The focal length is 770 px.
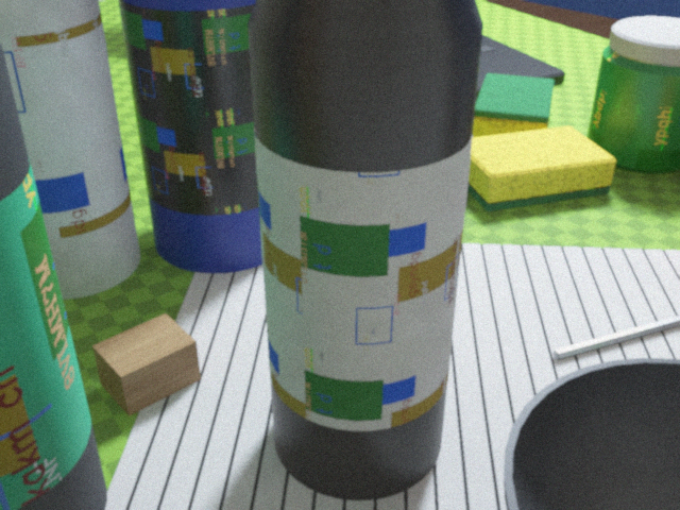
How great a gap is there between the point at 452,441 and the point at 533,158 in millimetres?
254

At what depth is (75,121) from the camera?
39.1cm

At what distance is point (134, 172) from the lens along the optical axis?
57.5 cm

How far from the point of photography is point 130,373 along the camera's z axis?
1.139 ft

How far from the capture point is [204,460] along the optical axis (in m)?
0.335

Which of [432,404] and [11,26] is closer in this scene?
[432,404]

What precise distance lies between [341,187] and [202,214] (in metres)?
0.213

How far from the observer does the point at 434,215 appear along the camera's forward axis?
253 millimetres

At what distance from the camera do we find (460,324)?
41.7 cm

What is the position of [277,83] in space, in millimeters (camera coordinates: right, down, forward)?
(-19, -52, 233)

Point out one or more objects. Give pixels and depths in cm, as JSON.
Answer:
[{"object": "sponge", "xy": [512, 104], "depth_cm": 60.6}, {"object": "block", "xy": [147, 363], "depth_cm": 35.2}]

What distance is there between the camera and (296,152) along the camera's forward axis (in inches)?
9.44

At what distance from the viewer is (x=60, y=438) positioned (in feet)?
0.880

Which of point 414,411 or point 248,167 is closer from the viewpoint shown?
point 414,411

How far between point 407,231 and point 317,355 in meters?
0.061

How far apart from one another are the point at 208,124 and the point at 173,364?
130mm

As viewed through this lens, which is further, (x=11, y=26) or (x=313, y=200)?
(x=11, y=26)

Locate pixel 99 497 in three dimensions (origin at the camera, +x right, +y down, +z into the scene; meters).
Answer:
(-0.095, 0.096, 0.304)
